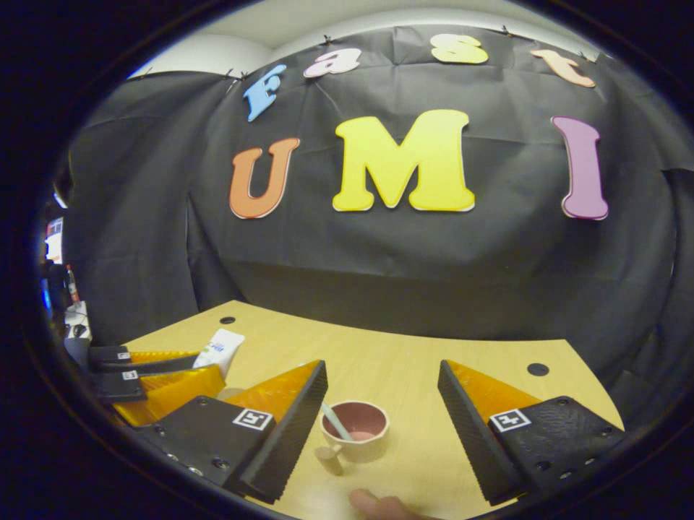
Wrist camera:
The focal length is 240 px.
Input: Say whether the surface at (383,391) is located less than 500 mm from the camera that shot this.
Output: Yep.
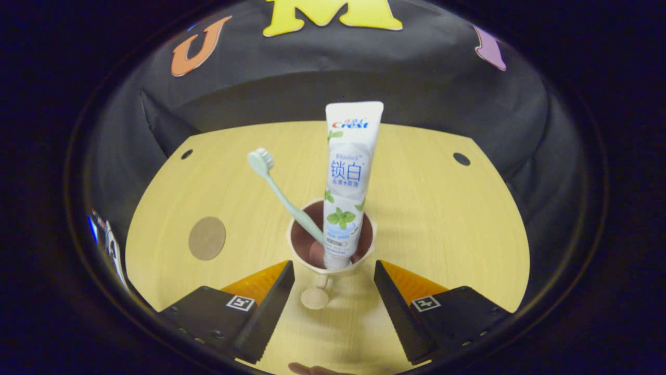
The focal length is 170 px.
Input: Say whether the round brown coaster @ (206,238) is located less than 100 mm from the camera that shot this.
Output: Nope.
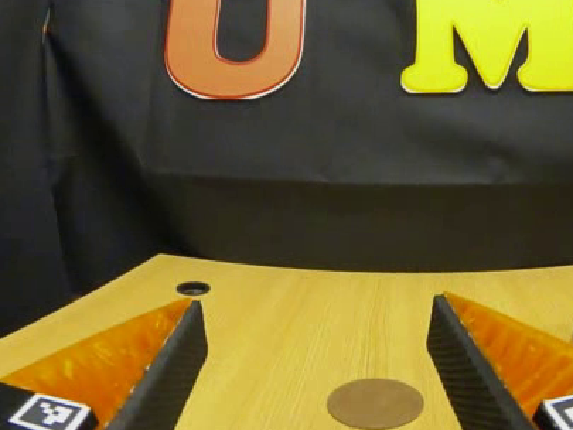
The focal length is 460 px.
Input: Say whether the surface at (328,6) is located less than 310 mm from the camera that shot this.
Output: Nope.
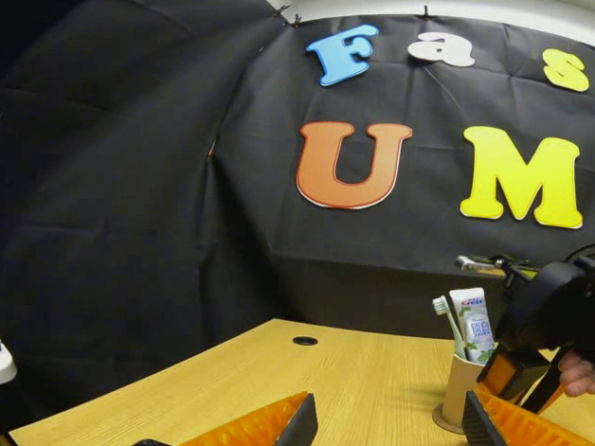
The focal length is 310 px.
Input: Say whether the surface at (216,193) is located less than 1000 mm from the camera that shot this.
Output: Yep.
